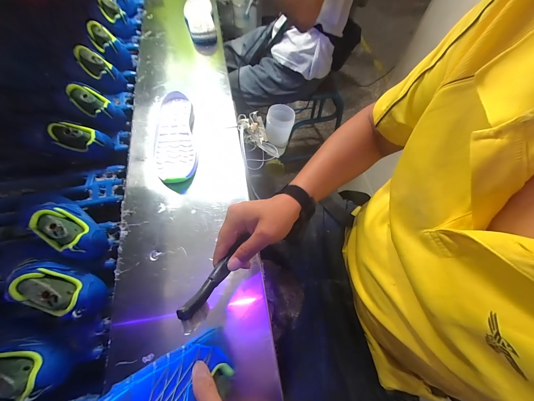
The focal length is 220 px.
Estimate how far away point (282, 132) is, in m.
0.574
